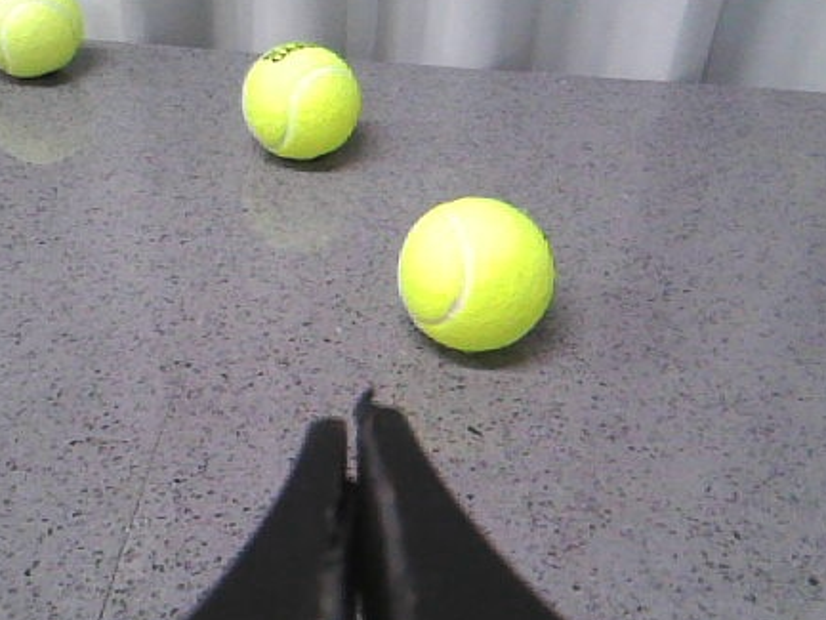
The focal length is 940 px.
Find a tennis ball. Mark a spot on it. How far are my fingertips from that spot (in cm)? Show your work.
Where the fingertips would meet: pixel (365, 483), depth ≈ 11.7 cm
Tennis ball: pixel (475, 262), depth ≈ 37.8 cm
Forward = object depth - fingertip depth = 37.8 - 11.7 = 26.1 cm
Right of the fingertips ≈ 5.1 cm
Down from the fingertips ≈ -1.7 cm
Distance = √(forward² + right² + down²) = √(26.1² + 5.1² + (-1.7)²) = 26.6 cm
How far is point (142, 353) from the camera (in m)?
0.401
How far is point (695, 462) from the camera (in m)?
0.365
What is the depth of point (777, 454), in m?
0.371
